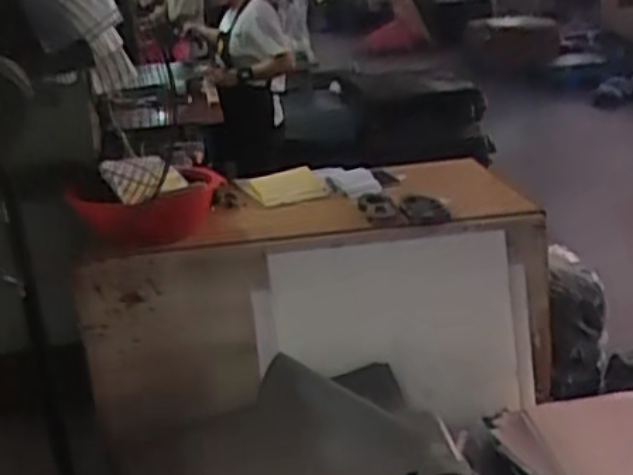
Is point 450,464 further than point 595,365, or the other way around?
point 595,365

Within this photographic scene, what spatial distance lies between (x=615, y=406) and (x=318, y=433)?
2.599 ft

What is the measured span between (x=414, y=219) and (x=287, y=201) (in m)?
0.52

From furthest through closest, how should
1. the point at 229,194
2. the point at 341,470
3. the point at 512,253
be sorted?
the point at 229,194, the point at 512,253, the point at 341,470

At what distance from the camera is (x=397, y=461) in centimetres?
171.7

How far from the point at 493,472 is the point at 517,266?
610 mm

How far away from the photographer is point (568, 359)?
2.72 m

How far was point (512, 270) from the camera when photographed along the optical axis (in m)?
2.27

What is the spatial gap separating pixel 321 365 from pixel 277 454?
45.6 cm

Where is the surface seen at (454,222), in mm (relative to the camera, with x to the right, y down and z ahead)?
(381, -41, 2268)

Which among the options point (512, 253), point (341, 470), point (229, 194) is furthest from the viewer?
point (229, 194)

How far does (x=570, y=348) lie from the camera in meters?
2.68

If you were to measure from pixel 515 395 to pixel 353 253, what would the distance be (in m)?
0.62

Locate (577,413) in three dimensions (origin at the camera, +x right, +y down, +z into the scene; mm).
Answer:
(647, 438, 2063)

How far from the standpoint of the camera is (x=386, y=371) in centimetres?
217.5

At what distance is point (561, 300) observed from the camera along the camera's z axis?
2.66 meters

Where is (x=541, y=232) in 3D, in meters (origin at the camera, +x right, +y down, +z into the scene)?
(0.645, -0.014, 2.370)

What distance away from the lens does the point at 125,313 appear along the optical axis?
2.19 meters

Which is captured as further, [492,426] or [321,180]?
[321,180]

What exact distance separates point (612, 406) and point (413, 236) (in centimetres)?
66.4

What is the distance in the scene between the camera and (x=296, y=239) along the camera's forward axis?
2250 millimetres

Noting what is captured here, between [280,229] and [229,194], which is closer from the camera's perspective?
[280,229]

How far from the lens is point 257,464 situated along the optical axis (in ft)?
5.73
